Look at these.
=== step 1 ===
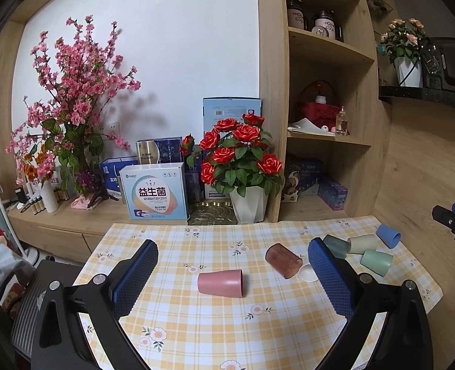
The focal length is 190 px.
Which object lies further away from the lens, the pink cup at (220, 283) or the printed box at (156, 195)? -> The printed box.
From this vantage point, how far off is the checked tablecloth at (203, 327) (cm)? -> 32.2 cm.
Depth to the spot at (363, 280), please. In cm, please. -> 6.0 cm.
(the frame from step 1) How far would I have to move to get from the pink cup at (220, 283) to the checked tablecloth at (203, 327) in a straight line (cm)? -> 11.8 cm.
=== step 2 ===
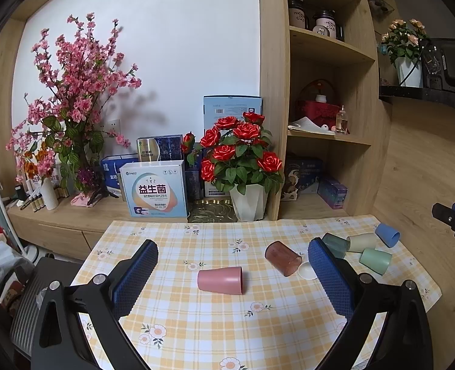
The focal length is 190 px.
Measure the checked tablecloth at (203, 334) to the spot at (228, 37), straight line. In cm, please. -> 114.6 cm.
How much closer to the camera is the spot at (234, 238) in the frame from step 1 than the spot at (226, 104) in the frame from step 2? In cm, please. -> 17.1 cm.
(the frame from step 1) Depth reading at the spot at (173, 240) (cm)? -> 61.3 cm.
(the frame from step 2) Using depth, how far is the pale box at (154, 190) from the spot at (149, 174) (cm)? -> 7.2 cm.
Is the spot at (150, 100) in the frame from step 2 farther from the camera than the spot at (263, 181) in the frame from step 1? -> Yes.
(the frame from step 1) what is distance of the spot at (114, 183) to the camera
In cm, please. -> 91.2 cm.
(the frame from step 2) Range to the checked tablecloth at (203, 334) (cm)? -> 30.4 cm.
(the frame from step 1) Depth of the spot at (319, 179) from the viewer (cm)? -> 95.4 cm.
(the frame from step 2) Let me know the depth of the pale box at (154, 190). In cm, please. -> 72.7 cm.
